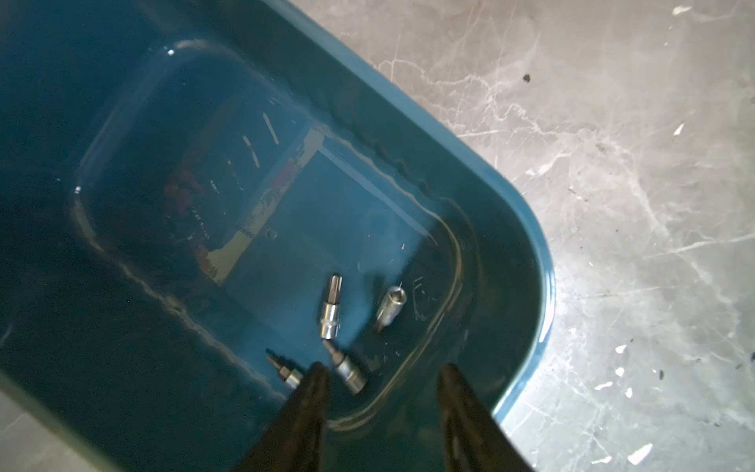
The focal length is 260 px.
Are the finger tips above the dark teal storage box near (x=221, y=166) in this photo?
no
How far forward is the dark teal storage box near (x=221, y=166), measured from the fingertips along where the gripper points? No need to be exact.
0.09 metres
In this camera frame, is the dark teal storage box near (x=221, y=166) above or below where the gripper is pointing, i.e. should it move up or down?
up
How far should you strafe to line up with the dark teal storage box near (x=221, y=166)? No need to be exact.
0.09 metres left
